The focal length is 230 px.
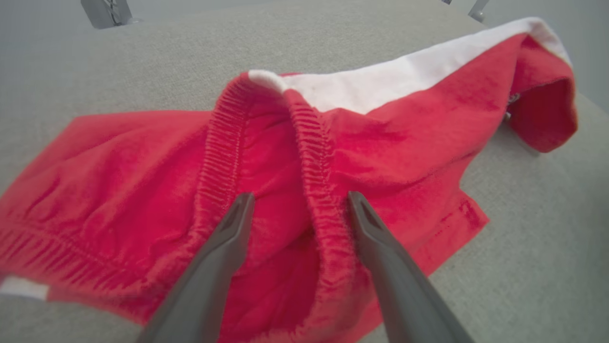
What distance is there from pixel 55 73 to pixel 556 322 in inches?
14.99

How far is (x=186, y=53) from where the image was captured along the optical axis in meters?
0.190

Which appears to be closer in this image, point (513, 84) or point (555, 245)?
point (513, 84)

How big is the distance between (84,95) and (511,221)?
314mm

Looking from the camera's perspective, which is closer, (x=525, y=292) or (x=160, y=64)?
(x=525, y=292)

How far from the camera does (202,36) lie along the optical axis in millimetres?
209

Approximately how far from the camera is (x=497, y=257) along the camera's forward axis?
15.3cm

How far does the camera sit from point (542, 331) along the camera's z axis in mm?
135

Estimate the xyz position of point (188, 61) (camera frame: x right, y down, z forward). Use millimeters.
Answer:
(-94, -98, 184)

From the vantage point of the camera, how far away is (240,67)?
190 mm

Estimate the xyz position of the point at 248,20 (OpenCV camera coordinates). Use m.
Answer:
(-0.061, -0.173, 0.244)

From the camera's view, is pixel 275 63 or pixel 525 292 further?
pixel 275 63

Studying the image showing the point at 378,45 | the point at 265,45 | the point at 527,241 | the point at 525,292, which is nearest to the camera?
the point at 525,292

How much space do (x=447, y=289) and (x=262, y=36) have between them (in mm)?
256

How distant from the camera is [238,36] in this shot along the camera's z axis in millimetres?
218

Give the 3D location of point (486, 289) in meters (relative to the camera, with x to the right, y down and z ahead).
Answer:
(0.110, 0.066, 0.139)

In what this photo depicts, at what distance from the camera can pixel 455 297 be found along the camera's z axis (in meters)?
0.131

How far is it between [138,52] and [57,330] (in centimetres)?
19.3

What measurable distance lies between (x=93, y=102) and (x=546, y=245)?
33.6cm

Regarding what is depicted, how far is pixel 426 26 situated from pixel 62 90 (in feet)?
1.419

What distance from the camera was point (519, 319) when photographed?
0.136 m

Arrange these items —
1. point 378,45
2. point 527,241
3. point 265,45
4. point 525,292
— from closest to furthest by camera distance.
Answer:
point 525,292 → point 527,241 → point 265,45 → point 378,45

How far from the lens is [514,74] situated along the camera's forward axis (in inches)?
5.82
